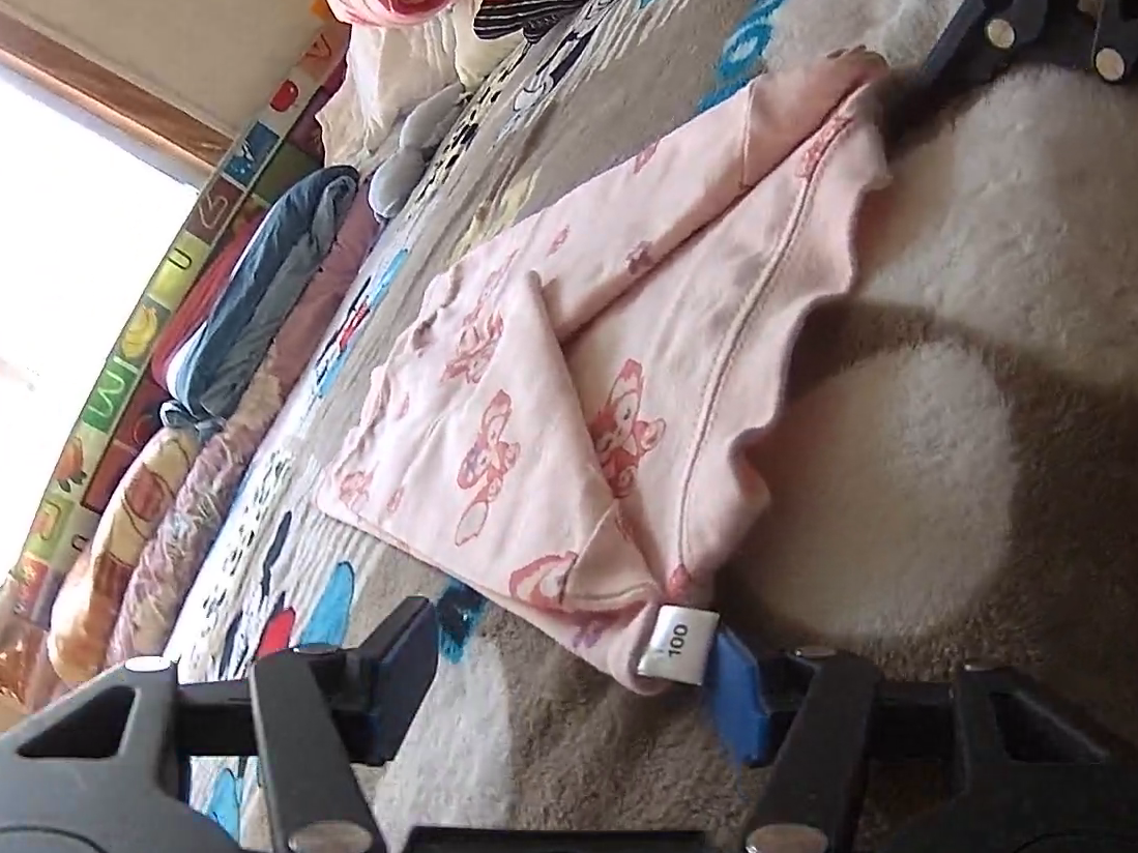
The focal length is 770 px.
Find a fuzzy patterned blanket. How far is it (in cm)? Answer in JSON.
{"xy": [1076, 268], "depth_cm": 10.9}
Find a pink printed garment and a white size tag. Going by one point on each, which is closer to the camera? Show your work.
Pink printed garment: at (558, 361), depth: about 21.9 cm
White size tag: at (679, 646), depth: about 12.3 cm
Comparison: 12.3 < 21.9
Answer: white size tag
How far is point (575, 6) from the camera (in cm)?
70.2
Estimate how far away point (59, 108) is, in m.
1.62
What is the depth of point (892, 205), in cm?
15.4
